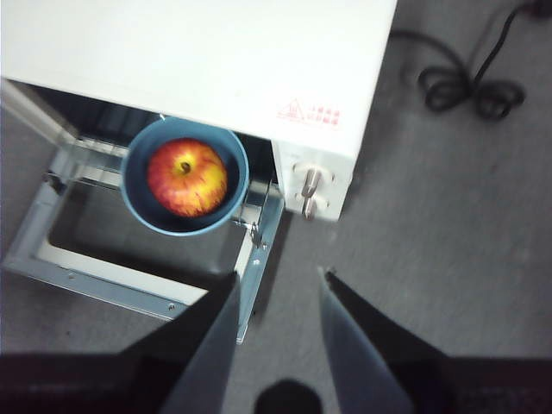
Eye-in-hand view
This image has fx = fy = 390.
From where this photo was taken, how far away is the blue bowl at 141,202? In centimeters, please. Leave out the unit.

36.6

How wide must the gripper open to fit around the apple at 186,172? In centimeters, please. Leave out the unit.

7.6

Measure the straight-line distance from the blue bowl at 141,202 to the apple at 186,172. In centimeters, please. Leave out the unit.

5.4

